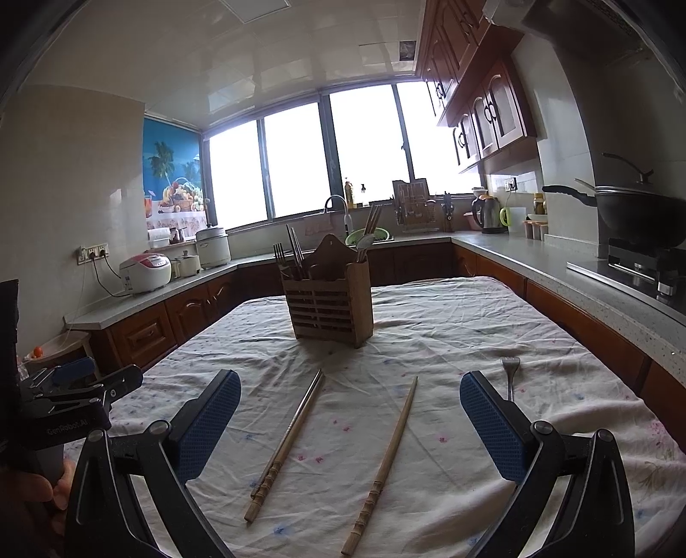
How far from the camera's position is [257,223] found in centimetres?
236.8

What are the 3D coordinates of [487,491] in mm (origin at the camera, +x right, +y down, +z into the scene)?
(105, 149, 138)

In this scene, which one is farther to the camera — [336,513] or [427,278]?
[427,278]

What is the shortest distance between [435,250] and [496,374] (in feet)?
4.27

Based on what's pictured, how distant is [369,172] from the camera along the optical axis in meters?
2.14

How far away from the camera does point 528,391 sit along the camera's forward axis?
0.24m

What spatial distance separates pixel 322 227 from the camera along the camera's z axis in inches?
83.30

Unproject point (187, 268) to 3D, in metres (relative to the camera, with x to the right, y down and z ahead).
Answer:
(-1.058, -0.170, 1.502)

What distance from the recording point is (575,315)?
0.36 meters

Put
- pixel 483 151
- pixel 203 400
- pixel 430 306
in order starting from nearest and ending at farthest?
1. pixel 203 400
2. pixel 430 306
3. pixel 483 151

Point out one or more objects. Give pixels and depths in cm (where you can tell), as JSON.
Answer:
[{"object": "bamboo chopstick", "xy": [386, 461], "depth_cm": 19.7}, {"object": "cloth-covered counter", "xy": [428, 335], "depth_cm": 43.0}, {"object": "fork", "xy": [509, 373], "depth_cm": 27.3}, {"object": "grey stone countertop", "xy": [515, 257]}, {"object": "black lidded wok", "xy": [635, 210]}, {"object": "wooden holder", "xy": [329, 306], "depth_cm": 44.0}]

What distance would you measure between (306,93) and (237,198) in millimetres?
1253

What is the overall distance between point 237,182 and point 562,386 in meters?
2.81

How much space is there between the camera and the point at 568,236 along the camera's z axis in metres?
0.70

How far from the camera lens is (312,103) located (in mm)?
2017

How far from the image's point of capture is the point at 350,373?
36.0cm

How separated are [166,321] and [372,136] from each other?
7.018ft
